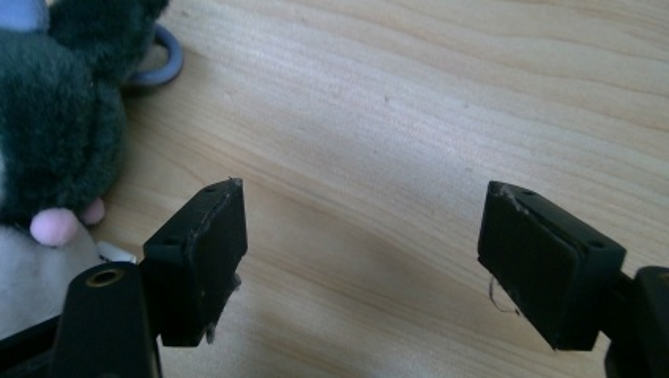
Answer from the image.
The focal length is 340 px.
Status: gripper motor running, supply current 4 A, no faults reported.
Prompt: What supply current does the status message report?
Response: The reported supply current is 4 A.

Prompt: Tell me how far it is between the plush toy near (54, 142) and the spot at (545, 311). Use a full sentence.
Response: Going straight from the plush toy near (54, 142) to the spot at (545, 311) covers 0.122 m.

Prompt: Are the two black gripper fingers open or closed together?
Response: The gripper fingers are open, with a wide gap between them.

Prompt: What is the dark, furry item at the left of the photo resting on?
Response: A light wood-grain surface

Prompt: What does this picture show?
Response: Two black gripper fingers are held apart over a light wood-grain surface, with part of a dark plush toy at the left edge.

